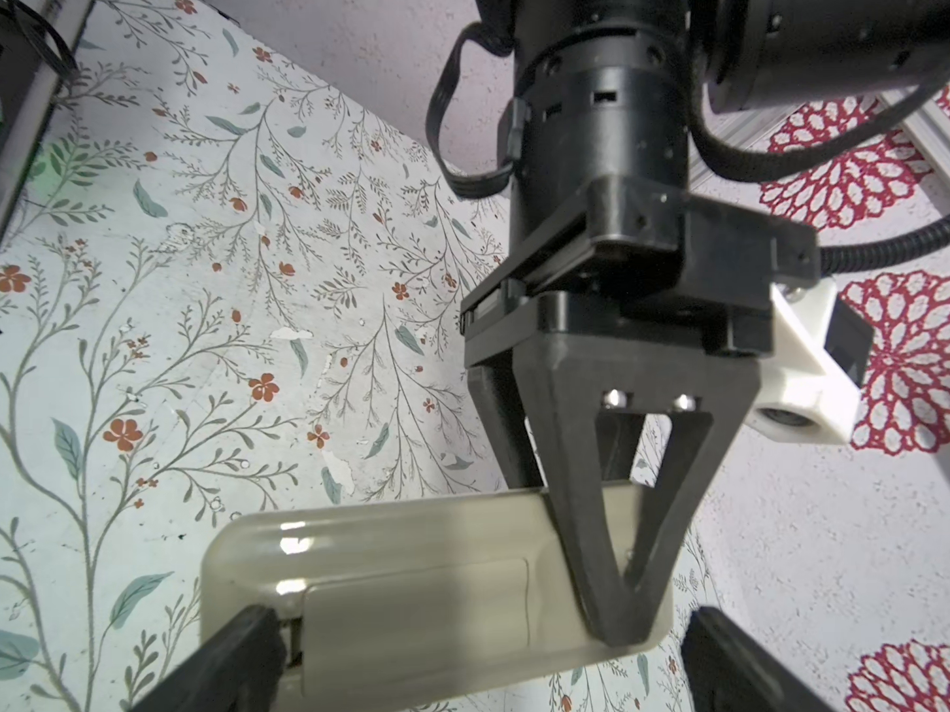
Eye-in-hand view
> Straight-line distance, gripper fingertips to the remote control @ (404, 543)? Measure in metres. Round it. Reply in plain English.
Right now, the remote control @ (404, 543) is 0.03 m from the gripper tips.
